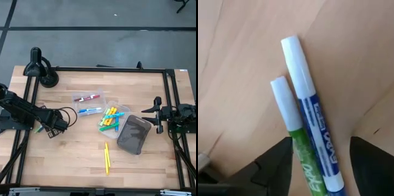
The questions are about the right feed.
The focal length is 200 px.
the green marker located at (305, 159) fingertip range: 15 millimeters
